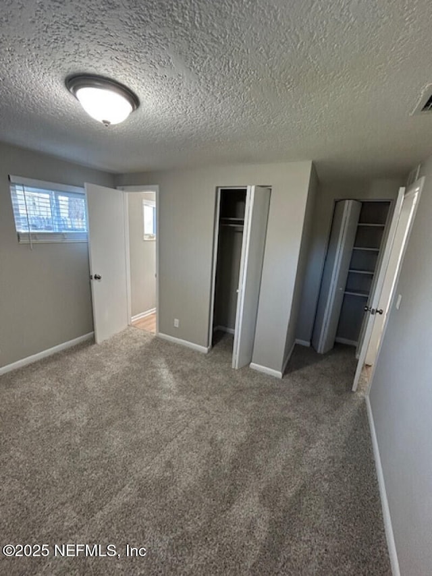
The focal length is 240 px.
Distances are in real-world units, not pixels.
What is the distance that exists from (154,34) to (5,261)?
2567 millimetres

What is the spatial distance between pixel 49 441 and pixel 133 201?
10.1 ft

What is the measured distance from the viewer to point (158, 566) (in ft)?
3.83

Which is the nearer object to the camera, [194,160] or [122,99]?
[122,99]

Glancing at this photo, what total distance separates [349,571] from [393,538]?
0.30 m

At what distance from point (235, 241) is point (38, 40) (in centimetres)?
287

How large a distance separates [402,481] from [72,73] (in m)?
2.66

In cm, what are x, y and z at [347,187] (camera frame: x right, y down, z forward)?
(169, -130, 308)

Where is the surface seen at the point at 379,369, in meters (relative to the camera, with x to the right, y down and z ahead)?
(1.54, 0.77, 2.26)

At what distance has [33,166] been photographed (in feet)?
8.21

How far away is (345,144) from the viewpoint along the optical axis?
1748 mm

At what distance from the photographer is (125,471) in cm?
161

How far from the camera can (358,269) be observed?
11.6 ft

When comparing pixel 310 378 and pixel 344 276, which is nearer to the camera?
pixel 310 378

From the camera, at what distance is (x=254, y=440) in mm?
1900

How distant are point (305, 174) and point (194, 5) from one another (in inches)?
70.8

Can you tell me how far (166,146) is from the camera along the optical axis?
6.79 feet

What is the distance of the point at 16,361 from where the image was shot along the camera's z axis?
2621 mm

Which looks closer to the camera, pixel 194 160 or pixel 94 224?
pixel 194 160

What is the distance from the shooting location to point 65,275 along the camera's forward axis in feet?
9.76

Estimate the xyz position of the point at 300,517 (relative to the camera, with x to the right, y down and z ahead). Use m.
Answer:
(0.49, 1.34, 1.40)

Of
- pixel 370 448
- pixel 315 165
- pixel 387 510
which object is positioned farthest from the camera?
pixel 315 165

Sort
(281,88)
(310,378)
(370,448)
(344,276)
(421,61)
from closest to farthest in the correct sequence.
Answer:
(421,61) < (281,88) < (370,448) < (310,378) < (344,276)
